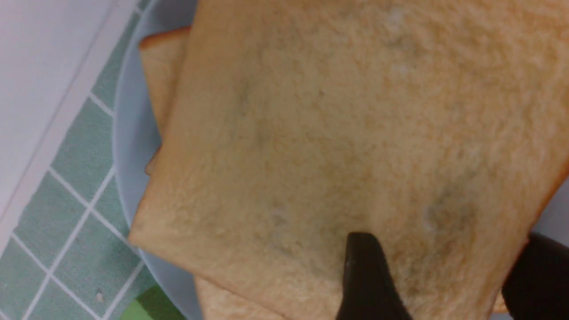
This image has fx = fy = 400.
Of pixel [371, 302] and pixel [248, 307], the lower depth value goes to pixel [371, 302].
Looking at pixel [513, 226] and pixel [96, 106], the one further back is pixel [96, 106].
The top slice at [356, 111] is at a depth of 10 cm.
